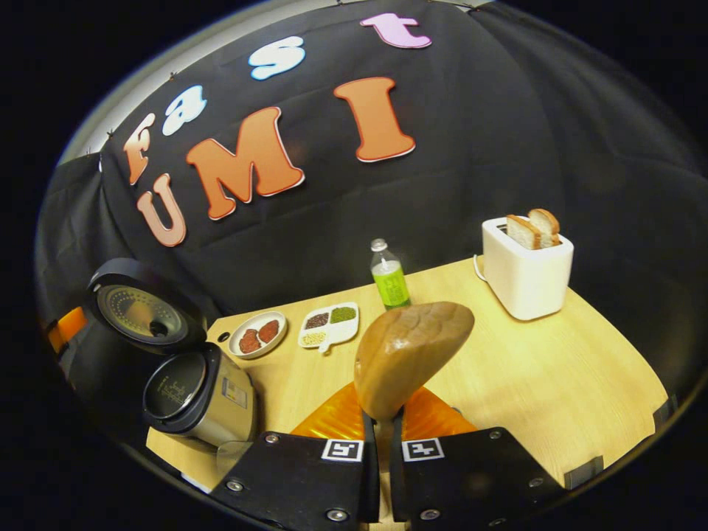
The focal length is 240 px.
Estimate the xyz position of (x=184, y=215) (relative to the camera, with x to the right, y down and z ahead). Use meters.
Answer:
(-0.572, -0.189, 0.624)

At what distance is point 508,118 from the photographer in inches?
16.85

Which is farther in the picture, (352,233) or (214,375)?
(352,233)

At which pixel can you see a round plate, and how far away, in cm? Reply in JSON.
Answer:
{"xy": [258, 334], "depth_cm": 60.9}

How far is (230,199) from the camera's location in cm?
62.1

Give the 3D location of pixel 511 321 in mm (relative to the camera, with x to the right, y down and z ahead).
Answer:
(286, 116, 351)

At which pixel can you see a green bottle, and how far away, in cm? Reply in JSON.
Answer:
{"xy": [390, 276], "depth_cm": 42.6}

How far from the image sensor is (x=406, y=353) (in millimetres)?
73

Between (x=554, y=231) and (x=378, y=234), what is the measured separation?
0.449 metres

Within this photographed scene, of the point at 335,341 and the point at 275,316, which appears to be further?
the point at 275,316

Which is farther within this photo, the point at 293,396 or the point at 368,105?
the point at 368,105

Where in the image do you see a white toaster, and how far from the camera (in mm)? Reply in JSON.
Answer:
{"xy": [525, 270], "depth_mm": 292}

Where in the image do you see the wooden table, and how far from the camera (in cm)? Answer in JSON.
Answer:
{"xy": [554, 369], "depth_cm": 21.7}

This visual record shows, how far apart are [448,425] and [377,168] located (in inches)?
23.80

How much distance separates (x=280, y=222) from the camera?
0.655 m

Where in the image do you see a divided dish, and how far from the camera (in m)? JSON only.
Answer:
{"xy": [328, 325], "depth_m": 0.541}

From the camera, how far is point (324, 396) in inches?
13.94

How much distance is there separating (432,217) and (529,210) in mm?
312

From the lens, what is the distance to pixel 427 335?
0.074 metres

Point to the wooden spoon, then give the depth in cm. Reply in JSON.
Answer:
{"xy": [411, 354], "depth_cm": 7.3}

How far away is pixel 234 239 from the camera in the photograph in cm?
69.4

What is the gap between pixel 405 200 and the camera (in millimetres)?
591

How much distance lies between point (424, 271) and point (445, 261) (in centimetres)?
7.7
